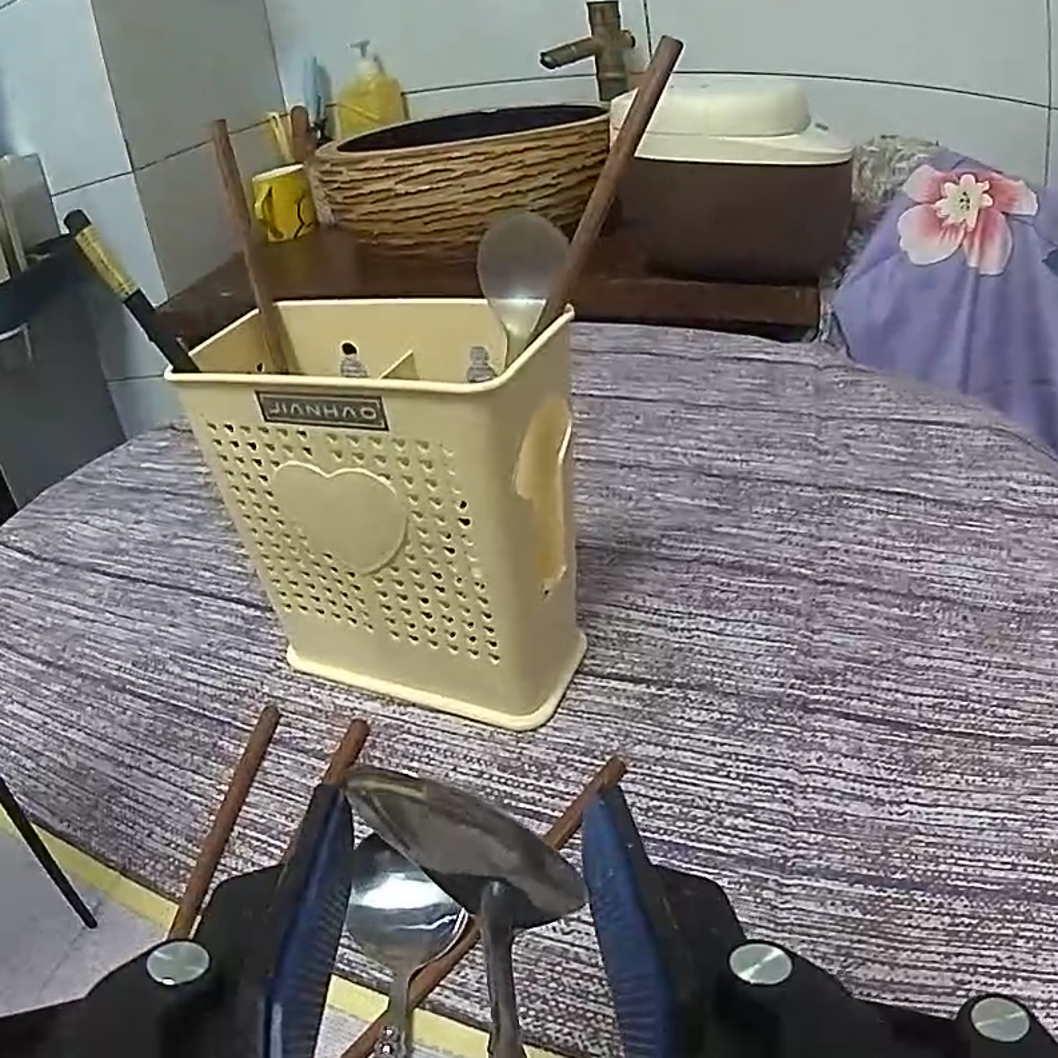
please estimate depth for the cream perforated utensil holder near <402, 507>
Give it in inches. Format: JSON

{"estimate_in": 10.9}

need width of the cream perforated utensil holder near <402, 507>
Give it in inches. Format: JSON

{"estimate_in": 5.4}

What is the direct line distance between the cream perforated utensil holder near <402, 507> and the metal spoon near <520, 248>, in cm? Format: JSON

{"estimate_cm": 9.8}

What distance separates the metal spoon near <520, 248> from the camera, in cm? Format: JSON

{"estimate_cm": 26.1}

